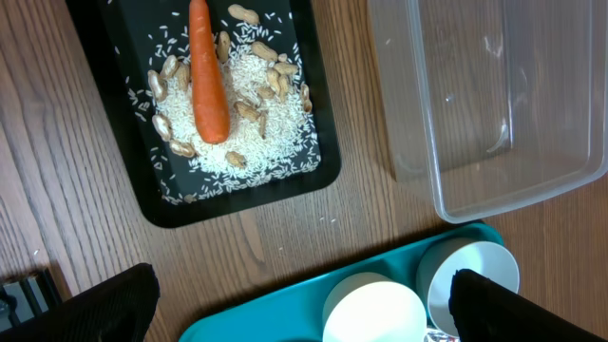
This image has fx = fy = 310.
from the fingertips to the carrot, what's the x, y, z offset in millimeters? axes are x right, y down, z forward. Answer: (-81, -93, 173)
